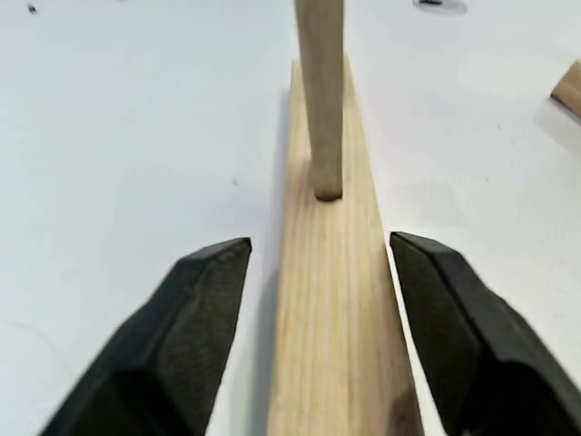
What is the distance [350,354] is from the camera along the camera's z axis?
8.0 cm

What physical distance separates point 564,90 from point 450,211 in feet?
0.513

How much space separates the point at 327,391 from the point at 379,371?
0.052 ft

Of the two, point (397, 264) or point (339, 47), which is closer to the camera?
point (339, 47)

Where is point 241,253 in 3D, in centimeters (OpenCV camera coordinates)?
(-2.1, 0.7, 9.5)

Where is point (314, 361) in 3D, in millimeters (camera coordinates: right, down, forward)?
(4, 38, 80)

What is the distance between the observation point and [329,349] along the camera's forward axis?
82mm

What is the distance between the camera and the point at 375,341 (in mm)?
82

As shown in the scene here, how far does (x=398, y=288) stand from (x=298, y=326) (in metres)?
0.055

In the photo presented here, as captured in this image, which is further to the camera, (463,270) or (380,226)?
(380,226)

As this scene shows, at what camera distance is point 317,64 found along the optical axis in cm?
7.1

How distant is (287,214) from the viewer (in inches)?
4.39

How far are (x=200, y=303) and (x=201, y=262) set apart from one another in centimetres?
1.2

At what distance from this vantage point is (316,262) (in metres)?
0.098

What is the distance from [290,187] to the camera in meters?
0.120

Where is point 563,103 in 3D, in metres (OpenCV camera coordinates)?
(0.204, -0.101, 0.210)

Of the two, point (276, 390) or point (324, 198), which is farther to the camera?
point (324, 198)

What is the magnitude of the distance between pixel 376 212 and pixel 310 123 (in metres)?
0.044

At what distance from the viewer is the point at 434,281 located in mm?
69

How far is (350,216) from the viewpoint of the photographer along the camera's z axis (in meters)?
0.109

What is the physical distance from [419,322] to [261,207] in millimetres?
100
